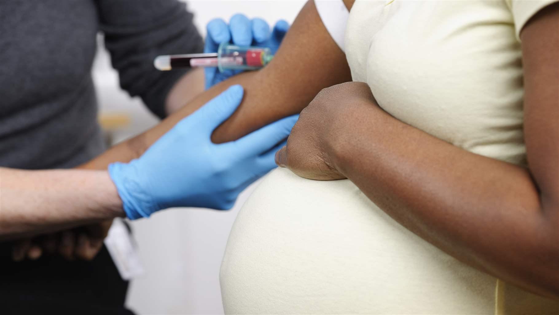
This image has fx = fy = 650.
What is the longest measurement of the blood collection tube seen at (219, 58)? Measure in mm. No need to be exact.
122 millimetres
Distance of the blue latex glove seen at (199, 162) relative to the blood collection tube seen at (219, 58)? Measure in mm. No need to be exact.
108 millimetres
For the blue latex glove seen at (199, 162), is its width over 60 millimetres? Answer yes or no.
yes
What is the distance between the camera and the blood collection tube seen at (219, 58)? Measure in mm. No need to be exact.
666 millimetres
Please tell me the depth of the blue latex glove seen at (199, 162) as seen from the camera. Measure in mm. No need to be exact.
656 millimetres
